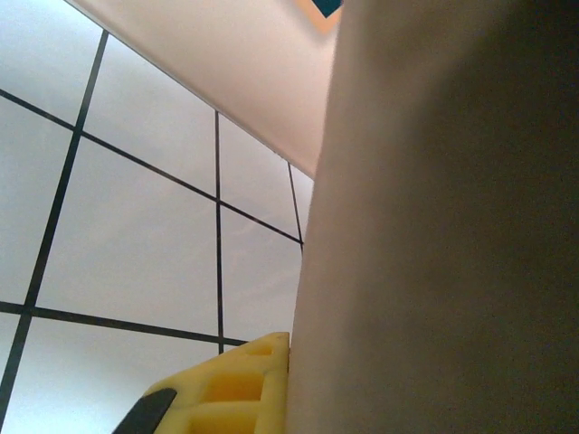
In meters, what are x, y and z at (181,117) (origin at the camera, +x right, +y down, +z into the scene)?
(-0.081, -0.077, 0.270)

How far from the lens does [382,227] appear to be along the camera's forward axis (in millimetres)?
54

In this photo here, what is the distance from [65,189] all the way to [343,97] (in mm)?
162

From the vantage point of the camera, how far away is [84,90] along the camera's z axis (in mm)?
208

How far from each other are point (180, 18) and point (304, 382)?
11.78 inches

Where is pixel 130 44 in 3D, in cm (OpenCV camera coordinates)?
(-12.2, -13.5, 27.5)

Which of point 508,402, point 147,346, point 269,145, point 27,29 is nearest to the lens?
point 508,402

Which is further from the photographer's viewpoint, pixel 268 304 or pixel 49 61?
pixel 268 304

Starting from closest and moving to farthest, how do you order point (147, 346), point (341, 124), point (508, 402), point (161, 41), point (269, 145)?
point (508, 402)
point (341, 124)
point (147, 346)
point (161, 41)
point (269, 145)

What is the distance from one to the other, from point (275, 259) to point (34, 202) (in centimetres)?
16.9

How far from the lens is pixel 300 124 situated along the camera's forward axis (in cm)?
38.4

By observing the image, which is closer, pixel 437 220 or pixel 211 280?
pixel 437 220

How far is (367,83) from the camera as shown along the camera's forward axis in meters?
0.058

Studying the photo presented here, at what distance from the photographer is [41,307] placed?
0.471 feet

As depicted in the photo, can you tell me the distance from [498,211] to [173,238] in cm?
19.3

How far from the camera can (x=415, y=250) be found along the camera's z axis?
2.01 inches

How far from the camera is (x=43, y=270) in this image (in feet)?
0.494

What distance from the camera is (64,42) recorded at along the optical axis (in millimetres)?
212

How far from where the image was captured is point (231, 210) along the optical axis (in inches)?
10.63

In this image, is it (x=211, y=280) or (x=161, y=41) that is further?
(x=161, y=41)

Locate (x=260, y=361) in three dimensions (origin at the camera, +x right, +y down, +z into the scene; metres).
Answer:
(-0.006, 0.030, 0.075)

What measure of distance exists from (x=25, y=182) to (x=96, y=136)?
52 mm
